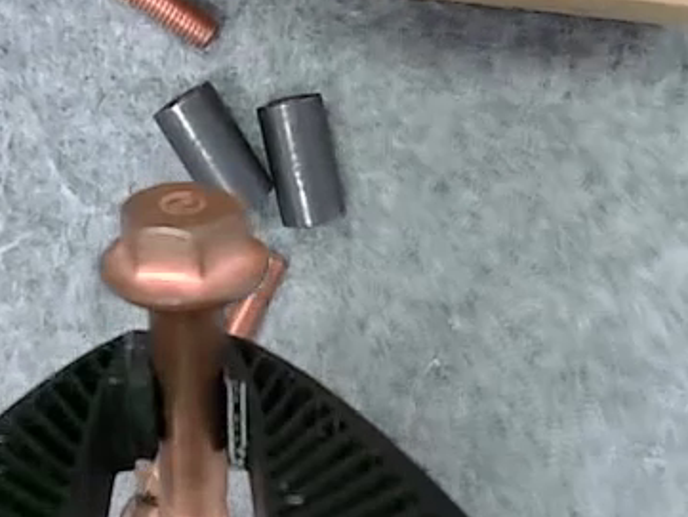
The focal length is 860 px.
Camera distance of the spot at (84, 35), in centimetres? 22.2 centimetres
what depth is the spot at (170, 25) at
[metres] 0.221 metres
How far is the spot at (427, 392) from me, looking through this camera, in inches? 10.4 inches
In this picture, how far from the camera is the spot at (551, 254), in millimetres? 266 millimetres
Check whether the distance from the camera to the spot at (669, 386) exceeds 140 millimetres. yes
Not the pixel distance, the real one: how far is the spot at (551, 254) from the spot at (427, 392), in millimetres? 54 millimetres
